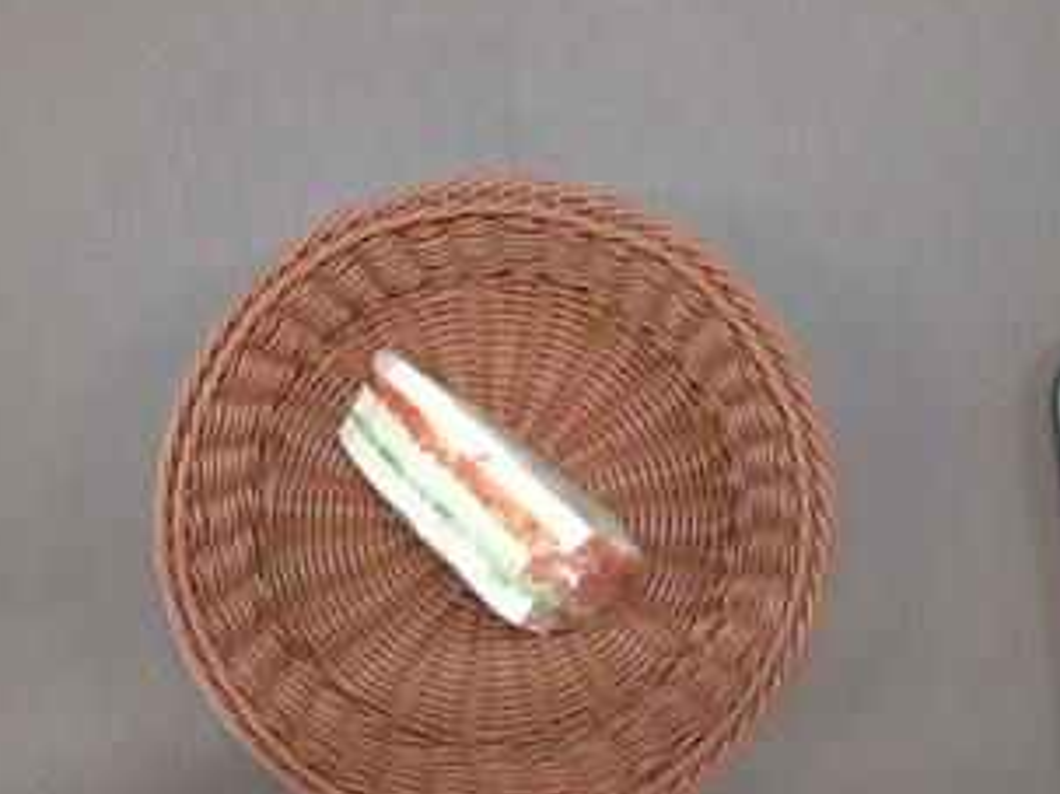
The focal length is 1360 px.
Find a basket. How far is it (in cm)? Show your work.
Position in the image: (564, 309)
Endpoints: (172, 423), (817, 607)
Span in pixels = sqrt((817 - 172)**2 + (607 - 423)**2) = 671 px
Actual span ~ 28.9 cm
Depth = focal length * actual span / span in pixels = 1360 * 28.9 / 671 = 58.6 cm
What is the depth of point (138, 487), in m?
0.642
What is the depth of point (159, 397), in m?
0.636
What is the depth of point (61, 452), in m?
0.641
